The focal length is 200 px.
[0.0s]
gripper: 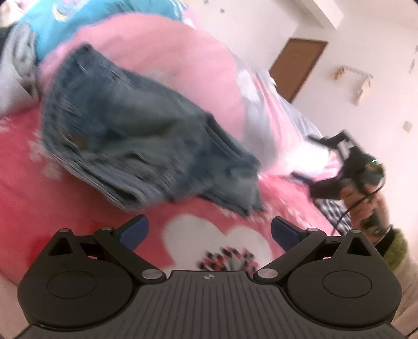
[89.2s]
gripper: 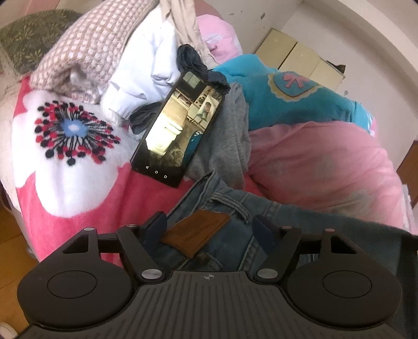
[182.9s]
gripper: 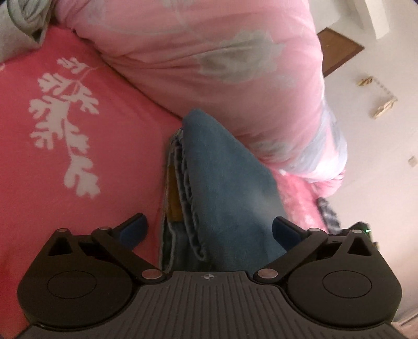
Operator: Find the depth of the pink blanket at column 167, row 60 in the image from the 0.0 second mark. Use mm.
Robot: 331
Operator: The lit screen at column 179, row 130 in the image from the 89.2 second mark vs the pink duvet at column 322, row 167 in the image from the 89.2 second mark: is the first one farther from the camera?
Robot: no
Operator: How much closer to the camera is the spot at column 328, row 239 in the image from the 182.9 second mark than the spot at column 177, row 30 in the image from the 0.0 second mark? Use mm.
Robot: 255
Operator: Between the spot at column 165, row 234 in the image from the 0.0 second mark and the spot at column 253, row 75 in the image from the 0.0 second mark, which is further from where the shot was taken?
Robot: spot at column 253, row 75 in the image from the 0.0 second mark
